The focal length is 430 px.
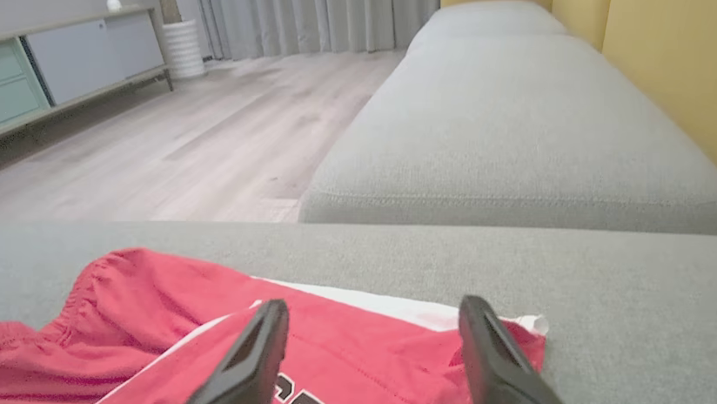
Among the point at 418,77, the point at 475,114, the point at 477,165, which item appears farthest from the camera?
the point at 418,77

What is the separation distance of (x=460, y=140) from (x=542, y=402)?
0.580m

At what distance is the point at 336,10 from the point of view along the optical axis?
3578 mm

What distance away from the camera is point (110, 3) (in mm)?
2773

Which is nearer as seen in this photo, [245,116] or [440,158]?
[440,158]

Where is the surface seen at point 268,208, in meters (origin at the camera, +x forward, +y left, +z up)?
(1.314, 0.271, -0.022)

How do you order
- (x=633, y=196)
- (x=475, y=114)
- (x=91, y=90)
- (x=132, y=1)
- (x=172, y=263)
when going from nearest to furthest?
(x=172, y=263) → (x=633, y=196) → (x=475, y=114) → (x=91, y=90) → (x=132, y=1)

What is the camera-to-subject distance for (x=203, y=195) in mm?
1459

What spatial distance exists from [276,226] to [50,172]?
6.004 feet

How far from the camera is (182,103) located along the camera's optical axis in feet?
8.771

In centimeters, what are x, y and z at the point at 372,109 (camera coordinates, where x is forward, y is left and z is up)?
(85.2, -2.8, 17.1)

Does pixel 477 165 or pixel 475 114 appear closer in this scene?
pixel 477 165

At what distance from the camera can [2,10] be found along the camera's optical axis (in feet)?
7.449

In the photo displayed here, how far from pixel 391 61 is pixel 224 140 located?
1575mm

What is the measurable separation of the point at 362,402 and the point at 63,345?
19.0 cm

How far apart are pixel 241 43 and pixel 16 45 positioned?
203.8 cm

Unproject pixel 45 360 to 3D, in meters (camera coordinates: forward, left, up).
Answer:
(0.228, 0.174, -0.087)

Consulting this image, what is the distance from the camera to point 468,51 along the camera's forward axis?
117.5cm

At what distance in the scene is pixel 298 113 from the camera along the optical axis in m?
2.195

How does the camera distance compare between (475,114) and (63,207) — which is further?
(63,207)

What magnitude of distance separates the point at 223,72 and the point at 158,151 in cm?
163.9

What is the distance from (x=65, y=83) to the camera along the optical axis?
221.2 cm

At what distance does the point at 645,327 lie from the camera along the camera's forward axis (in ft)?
0.821
